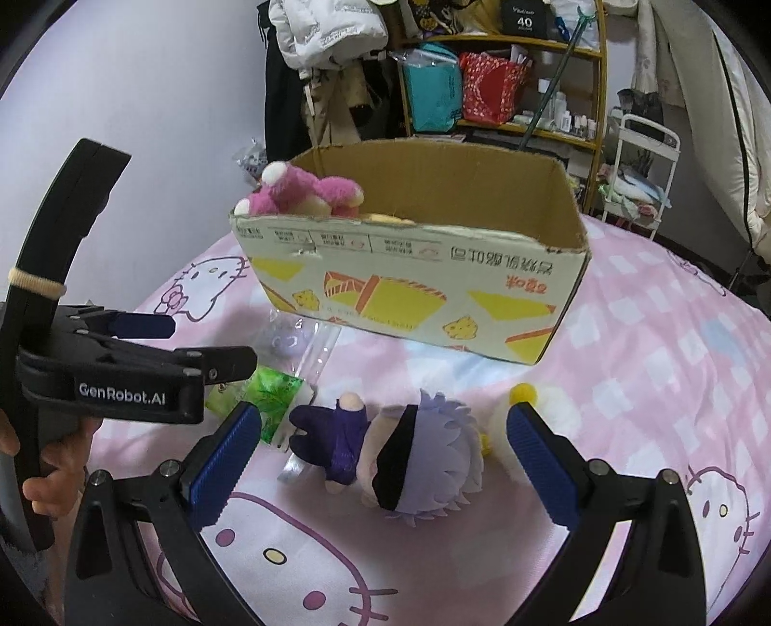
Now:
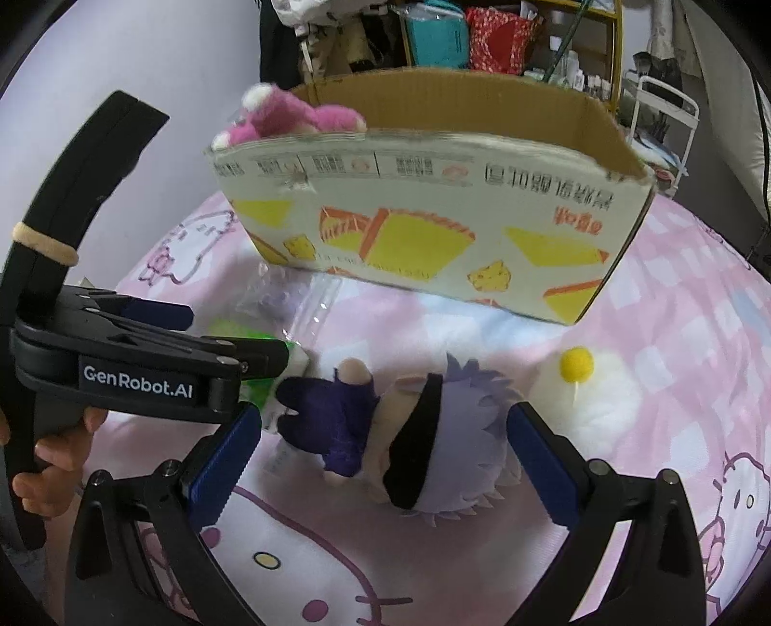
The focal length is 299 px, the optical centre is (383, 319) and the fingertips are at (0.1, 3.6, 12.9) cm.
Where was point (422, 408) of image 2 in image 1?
[400, 429]
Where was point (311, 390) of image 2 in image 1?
[316, 415]
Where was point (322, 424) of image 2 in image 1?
[325, 442]
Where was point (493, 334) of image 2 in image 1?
[464, 373]
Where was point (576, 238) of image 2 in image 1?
[526, 297]
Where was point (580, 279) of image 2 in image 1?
[534, 327]
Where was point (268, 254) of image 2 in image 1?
[278, 303]
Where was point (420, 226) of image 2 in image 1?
[404, 290]
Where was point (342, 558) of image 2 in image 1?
[338, 554]
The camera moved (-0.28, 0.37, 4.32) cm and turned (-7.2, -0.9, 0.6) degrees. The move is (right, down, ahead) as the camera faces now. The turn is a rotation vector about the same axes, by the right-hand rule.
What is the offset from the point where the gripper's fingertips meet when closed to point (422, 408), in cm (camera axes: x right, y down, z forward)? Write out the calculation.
Same point in image 1: (400, 429)
Lens distortion: too large to triangulate
Depth ≈ 11.0 cm
Right of the camera = (x − centre x) × depth ÷ focal length = (422 − 383) × 11.0 ÷ 299 = 1.4 cm
Down from the camera = (y − centre y) × depth ÷ focal length = (408 − 319) × 11.0 ÷ 299 = 3.3 cm
From the fingertips = (right, down, depth) − fingertips = (1.4, 3.3, 11.0) − (0.1, 3.6, 12.9) = (1.3, -0.3, -1.9) cm
If I closed now, would that point be between the fingertips? yes
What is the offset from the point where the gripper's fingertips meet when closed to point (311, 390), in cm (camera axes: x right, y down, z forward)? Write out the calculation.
Same point in image 1: (316, 415)
Lens distortion: too large to triangulate
Depth ≈ 12.4 cm
Right of the camera ≈ -3.2 cm
Down from the camera ≈ 3.1 cm
From the fingertips = (right, down, depth) − fingertips = (-3.2, 3.1, 12.4) − (0.1, 3.6, 12.9) = (-3.3, -0.5, -0.5) cm
If I closed now, would that point be between the fingertips? maybe
